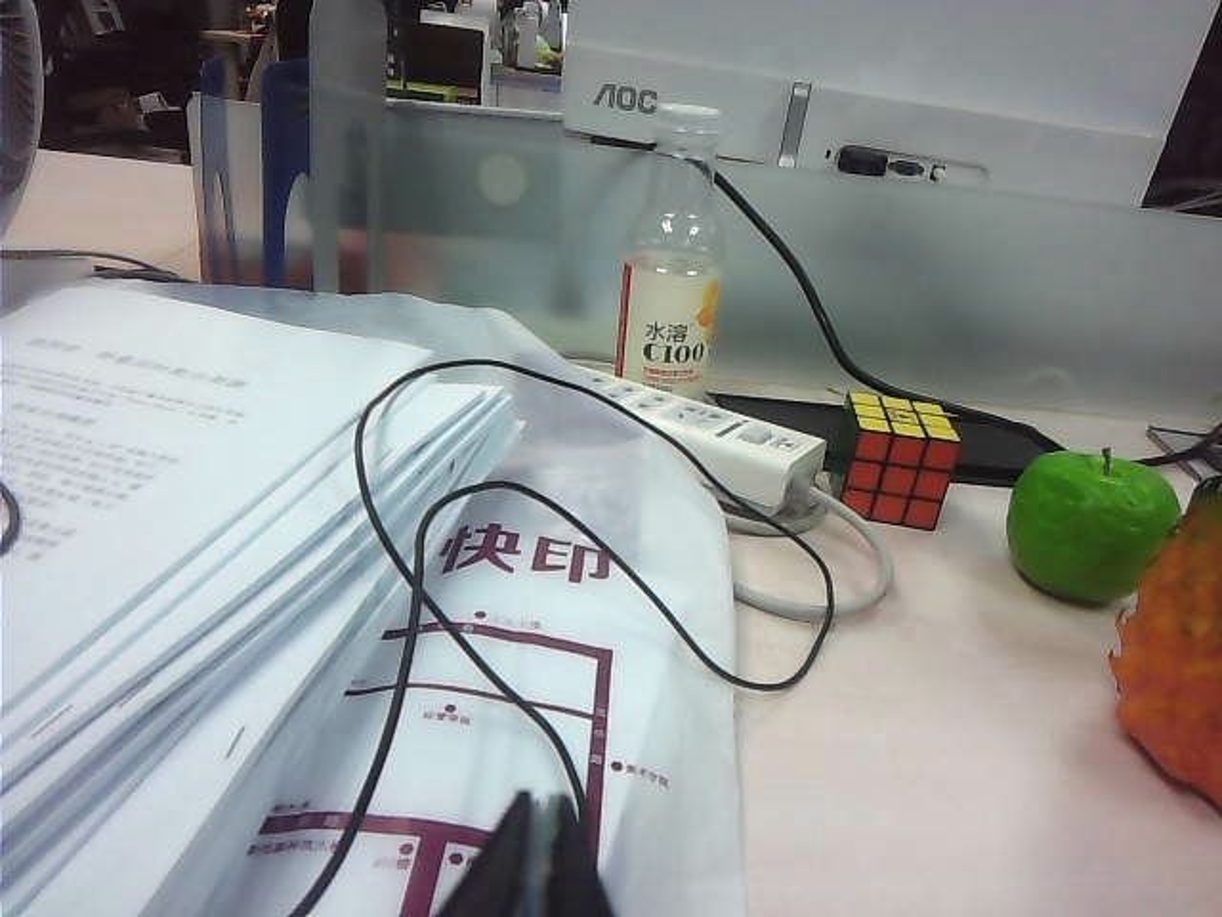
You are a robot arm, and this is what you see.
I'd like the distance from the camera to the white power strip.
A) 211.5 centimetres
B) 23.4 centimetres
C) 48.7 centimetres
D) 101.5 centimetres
C)
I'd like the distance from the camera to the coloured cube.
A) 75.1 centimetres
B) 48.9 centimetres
B)
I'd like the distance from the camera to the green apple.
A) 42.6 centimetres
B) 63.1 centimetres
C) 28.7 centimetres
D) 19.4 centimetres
A)
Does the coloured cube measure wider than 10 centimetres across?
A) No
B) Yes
A)
